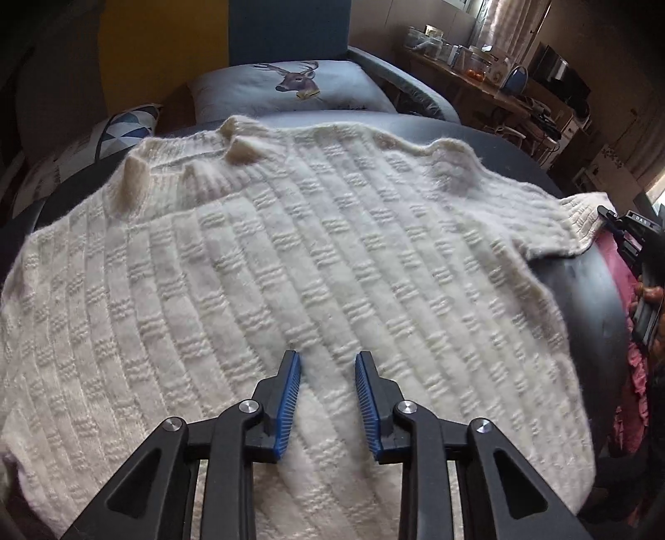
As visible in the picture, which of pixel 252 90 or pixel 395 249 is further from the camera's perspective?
pixel 252 90

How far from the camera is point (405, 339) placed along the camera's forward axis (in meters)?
0.136

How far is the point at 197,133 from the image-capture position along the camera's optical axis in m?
0.190

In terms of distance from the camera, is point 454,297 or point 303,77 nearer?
point 454,297

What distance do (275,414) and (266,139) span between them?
210 millimetres

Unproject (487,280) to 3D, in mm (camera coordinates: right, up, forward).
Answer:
(120, 6, 165)

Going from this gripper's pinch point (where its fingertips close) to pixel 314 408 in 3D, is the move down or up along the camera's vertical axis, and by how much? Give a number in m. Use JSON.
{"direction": "down", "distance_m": 0.023}

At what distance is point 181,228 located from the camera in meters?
0.144

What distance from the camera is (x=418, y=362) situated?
0.132 m

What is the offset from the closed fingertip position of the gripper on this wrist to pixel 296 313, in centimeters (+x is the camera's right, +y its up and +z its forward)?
(-1.6, 2.2, 0.3)

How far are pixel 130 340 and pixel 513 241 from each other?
29.5 centimetres

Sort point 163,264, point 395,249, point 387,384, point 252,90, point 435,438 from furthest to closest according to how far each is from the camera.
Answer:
1. point 252,90
2. point 395,249
3. point 163,264
4. point 387,384
5. point 435,438

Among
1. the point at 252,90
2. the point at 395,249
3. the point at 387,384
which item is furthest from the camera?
the point at 252,90

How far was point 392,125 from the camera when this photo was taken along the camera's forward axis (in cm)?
27.7

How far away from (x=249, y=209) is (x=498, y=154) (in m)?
0.424

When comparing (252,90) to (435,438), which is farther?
(252,90)

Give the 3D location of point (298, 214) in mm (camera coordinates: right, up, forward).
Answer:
(-20, 50, 164)

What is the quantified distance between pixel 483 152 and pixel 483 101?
78.7 centimetres

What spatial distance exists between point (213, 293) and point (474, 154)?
0.293 metres

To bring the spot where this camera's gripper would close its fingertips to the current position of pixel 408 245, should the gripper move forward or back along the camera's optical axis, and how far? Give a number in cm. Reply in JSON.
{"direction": "forward", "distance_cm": 3.8}

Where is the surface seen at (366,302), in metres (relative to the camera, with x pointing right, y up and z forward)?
(0.022, -0.008, 0.143)

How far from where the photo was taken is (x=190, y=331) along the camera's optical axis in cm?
11.7

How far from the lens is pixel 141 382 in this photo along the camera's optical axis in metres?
0.099

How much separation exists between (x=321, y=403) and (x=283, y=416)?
40 millimetres

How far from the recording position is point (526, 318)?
0.502 feet

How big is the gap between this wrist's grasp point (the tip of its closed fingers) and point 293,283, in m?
0.044

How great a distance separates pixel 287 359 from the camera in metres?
0.112
